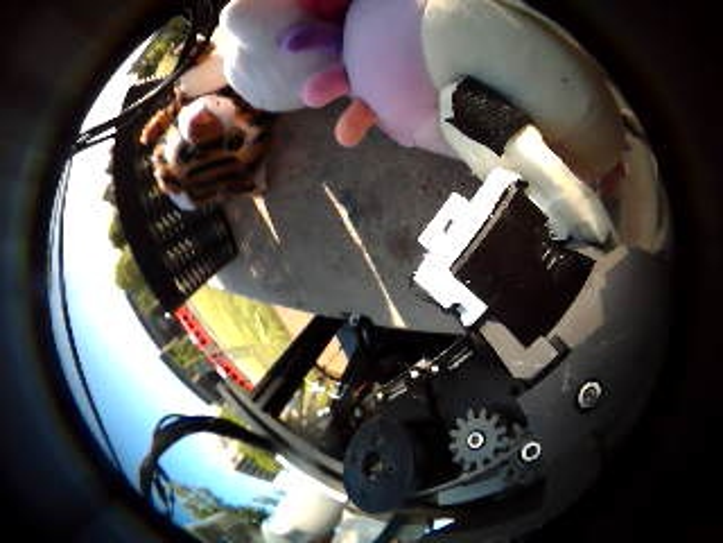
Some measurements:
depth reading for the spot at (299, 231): 6 inches.
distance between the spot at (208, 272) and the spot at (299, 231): 6 inches.
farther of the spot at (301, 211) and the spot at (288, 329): The spot at (288, 329).
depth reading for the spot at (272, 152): 5 inches.
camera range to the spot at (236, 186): 4 inches.
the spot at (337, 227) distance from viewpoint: 6 inches.
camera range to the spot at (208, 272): 8 inches.
